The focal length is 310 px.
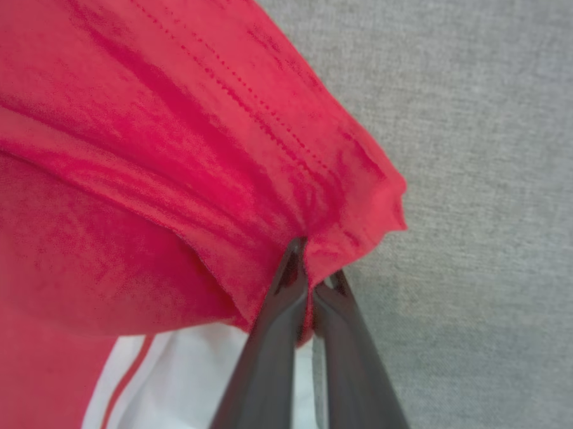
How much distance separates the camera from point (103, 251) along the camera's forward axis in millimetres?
107

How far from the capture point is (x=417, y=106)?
0.320ft

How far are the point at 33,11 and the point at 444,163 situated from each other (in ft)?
0.455

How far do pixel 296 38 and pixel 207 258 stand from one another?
0.075 metres

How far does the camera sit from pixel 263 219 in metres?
0.100

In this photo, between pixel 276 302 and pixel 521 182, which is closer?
pixel 276 302

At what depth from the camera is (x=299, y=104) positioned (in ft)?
0.310

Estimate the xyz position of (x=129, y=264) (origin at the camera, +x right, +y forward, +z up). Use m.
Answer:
(-0.053, 0.106, -0.017)

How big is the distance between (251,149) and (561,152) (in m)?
0.101

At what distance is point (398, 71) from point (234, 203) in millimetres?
66

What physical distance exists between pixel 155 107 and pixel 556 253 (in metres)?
0.143

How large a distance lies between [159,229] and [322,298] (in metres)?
0.061

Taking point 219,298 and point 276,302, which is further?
point 219,298

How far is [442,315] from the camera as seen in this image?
0.109 meters

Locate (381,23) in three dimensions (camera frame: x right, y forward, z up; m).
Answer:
(0.029, 0.094, 0.059)

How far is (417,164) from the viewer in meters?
0.100

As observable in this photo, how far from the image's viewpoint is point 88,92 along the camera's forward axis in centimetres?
9.8

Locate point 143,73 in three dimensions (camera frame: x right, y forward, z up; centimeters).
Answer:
(-4.4, 9.6, 4.3)

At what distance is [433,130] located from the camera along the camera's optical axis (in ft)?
0.323

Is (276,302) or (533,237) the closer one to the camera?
(276,302)

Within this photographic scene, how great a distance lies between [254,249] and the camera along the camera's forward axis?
10.2cm
